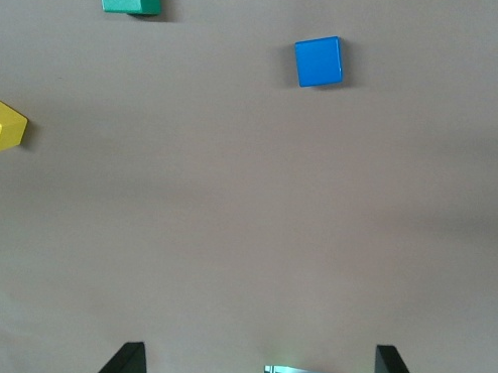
L/R offset from the jaws to the blue cube: Right 46 millimetres
wrist image vertical delta from the gripper's centerline to the blue cube: Up 199 millimetres
